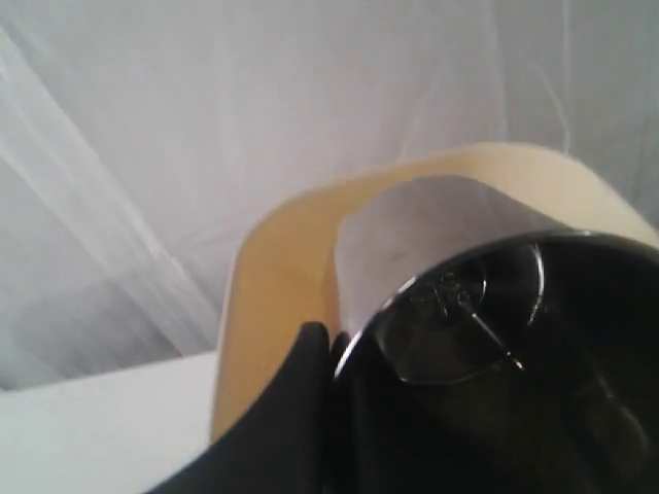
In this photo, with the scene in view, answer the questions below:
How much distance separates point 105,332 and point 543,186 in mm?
415

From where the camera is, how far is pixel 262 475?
0.062m

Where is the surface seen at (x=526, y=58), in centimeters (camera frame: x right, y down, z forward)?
(13.0, -10.8, 33.3)

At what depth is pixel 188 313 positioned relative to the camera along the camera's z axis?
1.570 ft

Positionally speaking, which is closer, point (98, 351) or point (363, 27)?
point (363, 27)

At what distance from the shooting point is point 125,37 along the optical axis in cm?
31.3

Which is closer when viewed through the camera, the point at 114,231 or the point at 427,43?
the point at 427,43

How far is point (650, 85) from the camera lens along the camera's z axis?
0.351 metres

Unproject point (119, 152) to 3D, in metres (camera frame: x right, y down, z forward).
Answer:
(-0.148, -0.051, 0.365)

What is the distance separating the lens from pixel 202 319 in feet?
1.591

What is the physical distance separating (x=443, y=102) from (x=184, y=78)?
0.570 ft

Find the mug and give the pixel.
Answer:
(484,310)

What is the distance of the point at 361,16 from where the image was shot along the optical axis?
311 mm

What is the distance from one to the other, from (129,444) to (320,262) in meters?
0.201

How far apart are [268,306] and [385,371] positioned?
19.0 centimetres

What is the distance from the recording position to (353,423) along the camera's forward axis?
0.078m

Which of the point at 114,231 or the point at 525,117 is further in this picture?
the point at 114,231

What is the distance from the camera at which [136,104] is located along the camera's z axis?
0.341m
